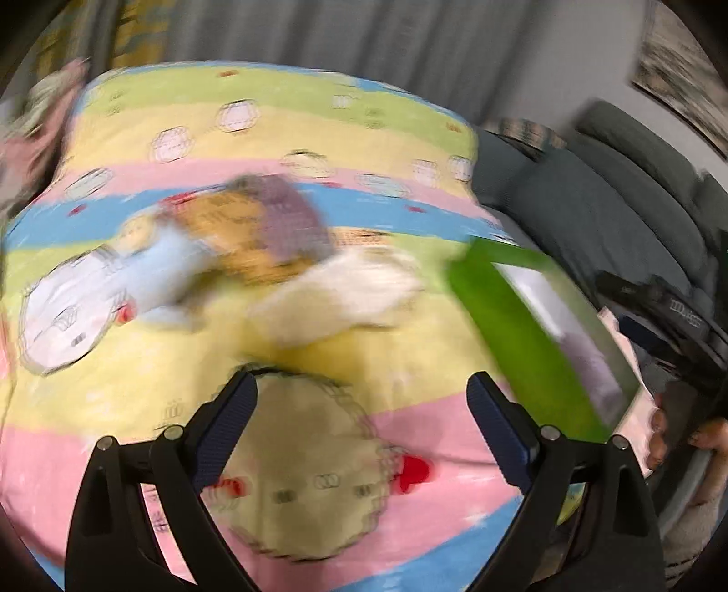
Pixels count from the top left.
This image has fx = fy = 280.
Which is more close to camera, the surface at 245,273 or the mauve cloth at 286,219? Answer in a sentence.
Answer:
The closer one is the surface at 245,273.
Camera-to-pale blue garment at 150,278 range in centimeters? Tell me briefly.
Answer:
Depth: 13.5 cm.
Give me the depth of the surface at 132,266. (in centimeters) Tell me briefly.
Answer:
12.7 cm from the camera.
